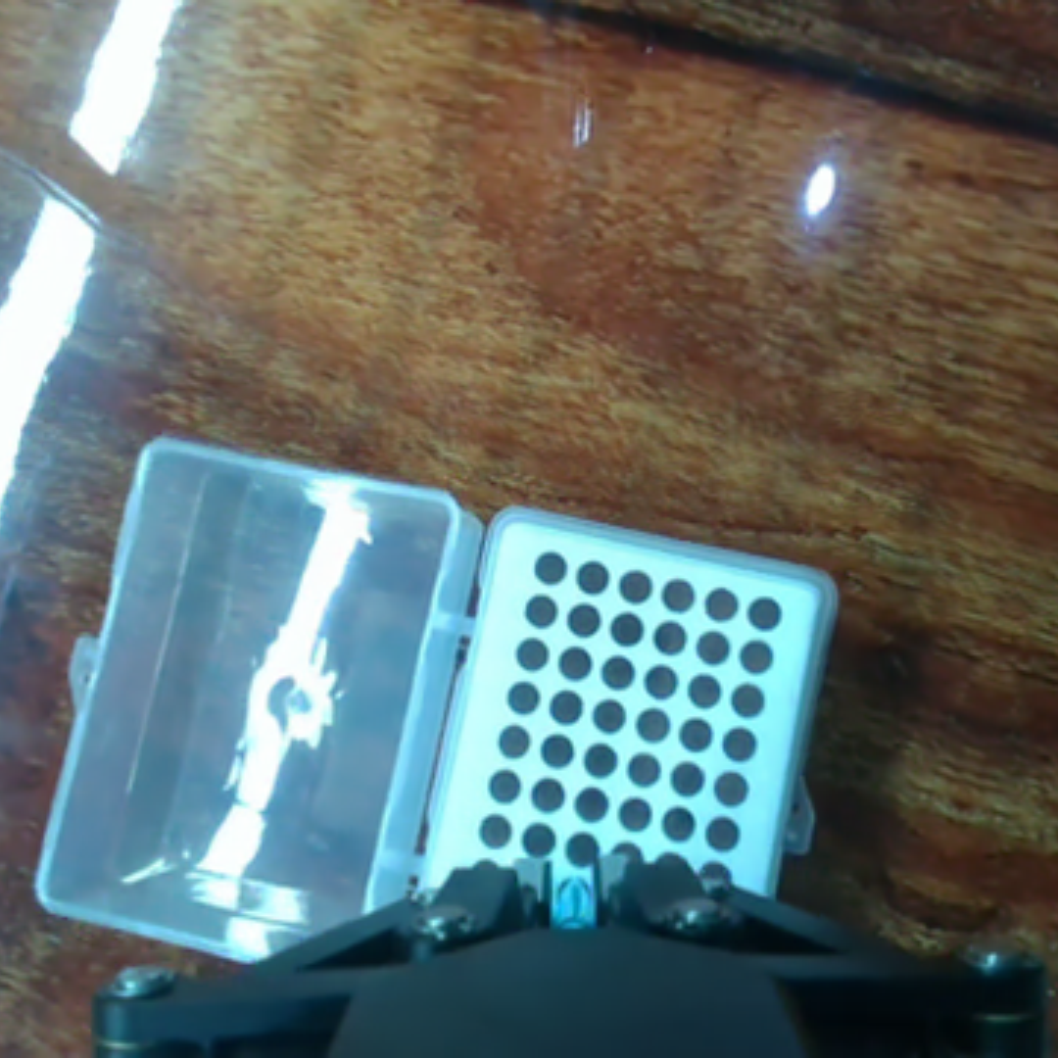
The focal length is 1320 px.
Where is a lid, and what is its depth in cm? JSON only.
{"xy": [242, 794], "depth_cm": 36.7}
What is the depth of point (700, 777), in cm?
31.0
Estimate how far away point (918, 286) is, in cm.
38.0
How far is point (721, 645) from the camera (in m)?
0.314
